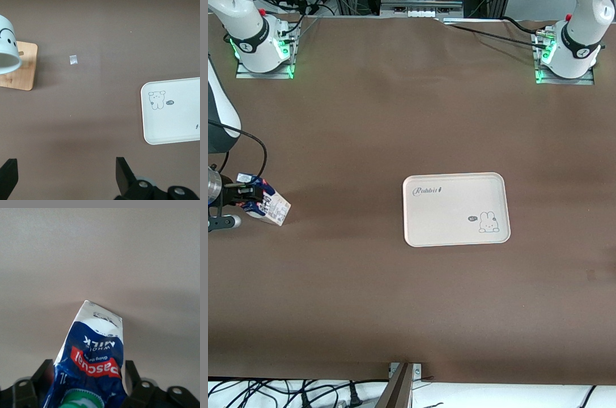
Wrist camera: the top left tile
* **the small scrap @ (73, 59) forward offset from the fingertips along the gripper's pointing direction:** 41.7 cm
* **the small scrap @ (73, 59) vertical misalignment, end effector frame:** up 15.7 cm
